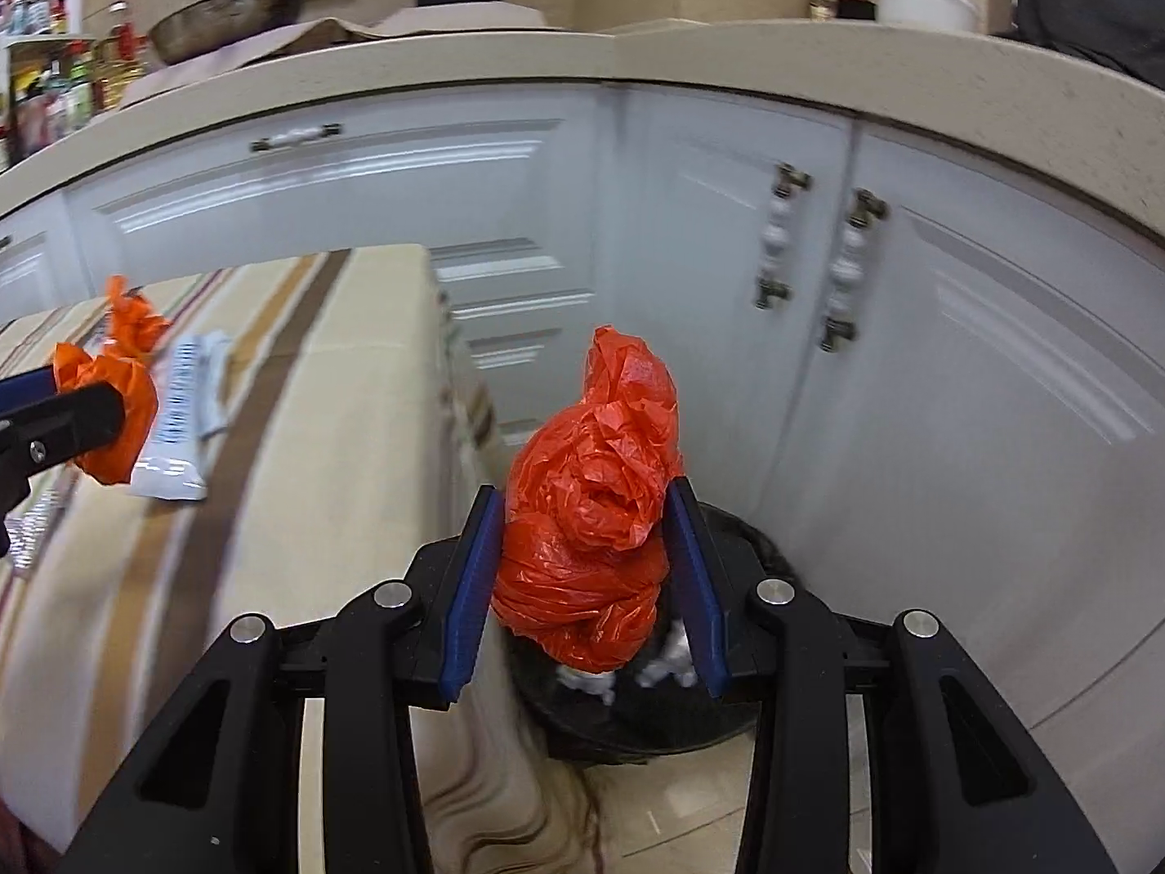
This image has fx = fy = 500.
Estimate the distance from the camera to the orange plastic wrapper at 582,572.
Roughly 10.4cm.

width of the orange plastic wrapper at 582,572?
Roughly 3.7cm.

